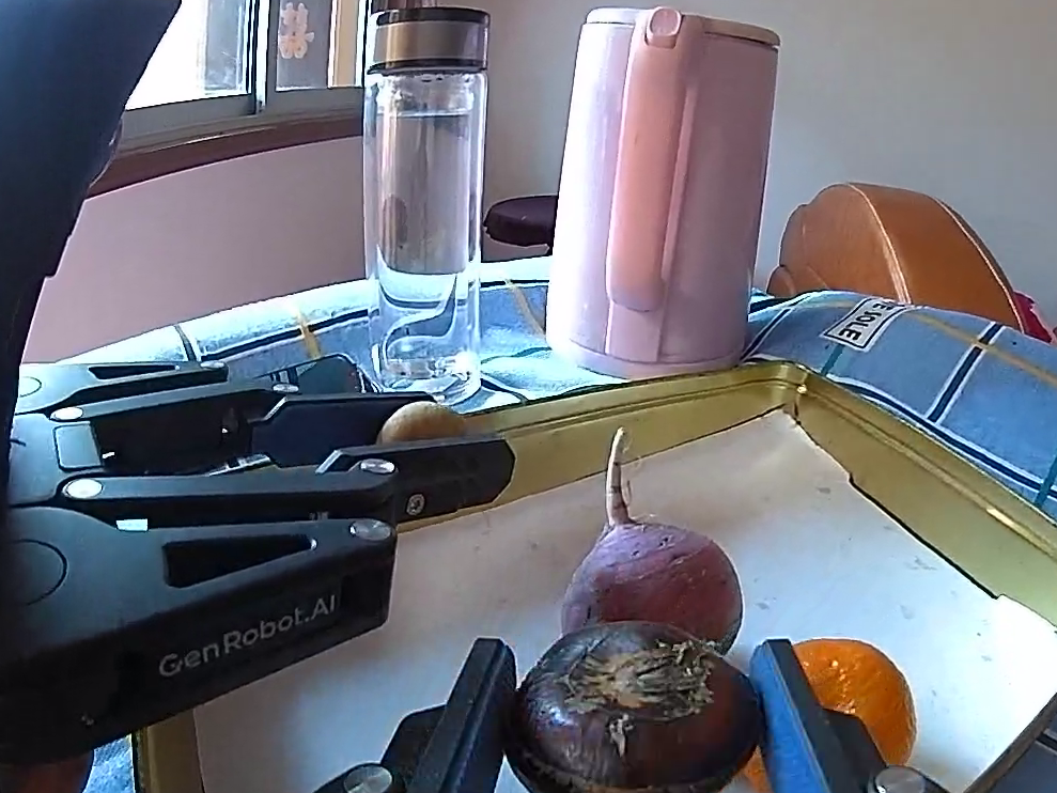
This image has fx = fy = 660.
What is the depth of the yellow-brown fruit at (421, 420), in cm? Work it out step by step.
Real size ≈ 2.1 cm
Edge pixels: (384, 424), (461, 416)
Apparent size = sqrt((461 - 384)^2 + (424 - 416)^2) = 77 px
Depth = focal length * real size / apparent size = 660 * 2.1 / 77 = 18.0 cm
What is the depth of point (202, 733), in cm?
15.2
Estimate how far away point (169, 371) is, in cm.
14.2
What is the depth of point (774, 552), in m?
0.254
